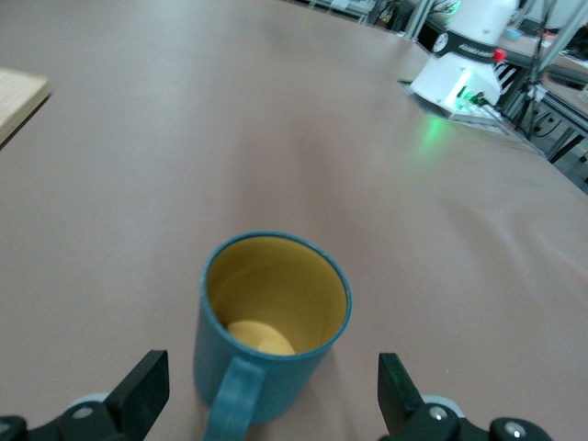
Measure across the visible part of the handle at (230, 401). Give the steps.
Real span ≈ 1.8 cm
Edge pixels: (216, 396), (254, 411)
Span in pixels = √((254 − 216)² + (411 − 396)²) = 41 px
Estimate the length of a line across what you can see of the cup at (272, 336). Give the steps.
Real span ≈ 11.5 cm
Edge pixels: (266, 421), (280, 232)
Span in pixels = √((280 − 266)² + (421 − 232)²) = 190 px
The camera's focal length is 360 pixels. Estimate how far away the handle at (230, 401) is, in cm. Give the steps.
Depth = focal length × real span ÷ span in pixels = 360 × 1.8 ÷ 41 = 15.8 cm
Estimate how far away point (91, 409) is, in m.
0.10
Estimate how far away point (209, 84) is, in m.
0.58
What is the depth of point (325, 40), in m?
1.01
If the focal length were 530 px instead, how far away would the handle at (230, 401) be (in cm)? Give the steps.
Depth = focal length × real span ÷ span in pixels = 530 × 1.8 ÷ 41 = 23.3 cm
